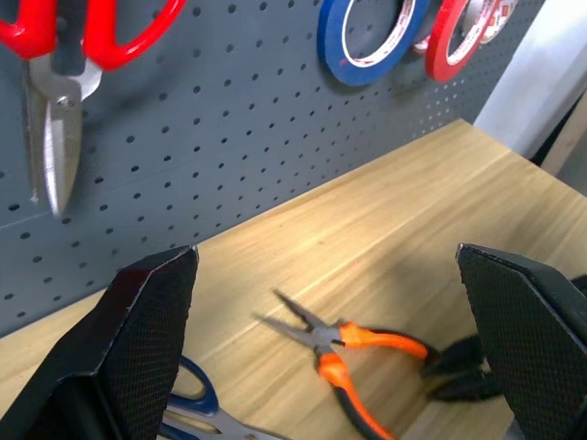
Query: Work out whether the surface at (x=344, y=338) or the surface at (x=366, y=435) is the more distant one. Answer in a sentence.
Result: The surface at (x=344, y=338) lies farther out.
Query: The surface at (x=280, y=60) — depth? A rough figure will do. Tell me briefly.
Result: Approximately 285 millimeters.
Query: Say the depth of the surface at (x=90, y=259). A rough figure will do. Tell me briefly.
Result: 291 millimeters or so.
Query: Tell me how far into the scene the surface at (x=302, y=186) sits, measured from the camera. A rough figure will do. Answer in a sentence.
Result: It's 431 millimeters away.
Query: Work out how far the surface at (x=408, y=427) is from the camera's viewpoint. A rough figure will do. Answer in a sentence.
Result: It's roughly 286 millimeters from the lens.
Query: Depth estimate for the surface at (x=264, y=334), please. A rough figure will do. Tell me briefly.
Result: About 317 millimeters.
